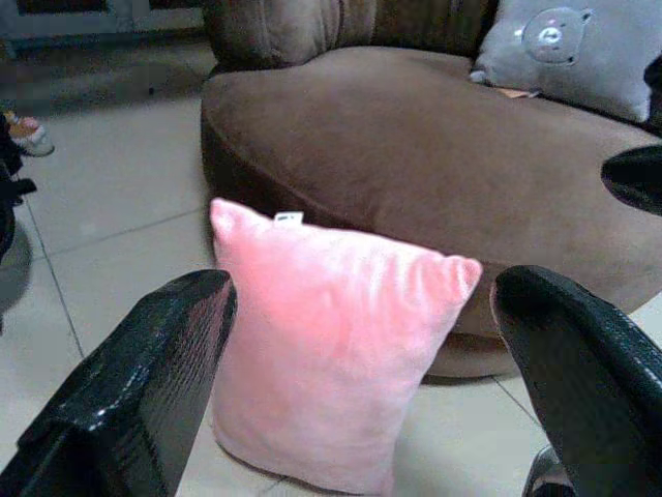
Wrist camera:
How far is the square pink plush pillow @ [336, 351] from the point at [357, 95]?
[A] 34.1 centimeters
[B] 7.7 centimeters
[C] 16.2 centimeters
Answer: A
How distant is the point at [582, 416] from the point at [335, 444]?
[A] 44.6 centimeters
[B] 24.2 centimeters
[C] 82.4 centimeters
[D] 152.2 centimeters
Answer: A
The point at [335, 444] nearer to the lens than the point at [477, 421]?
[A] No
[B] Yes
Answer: B
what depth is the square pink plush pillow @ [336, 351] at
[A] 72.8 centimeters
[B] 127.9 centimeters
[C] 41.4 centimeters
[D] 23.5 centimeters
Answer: C
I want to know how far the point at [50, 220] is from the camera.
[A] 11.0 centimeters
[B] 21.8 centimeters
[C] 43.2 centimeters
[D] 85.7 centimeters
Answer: D
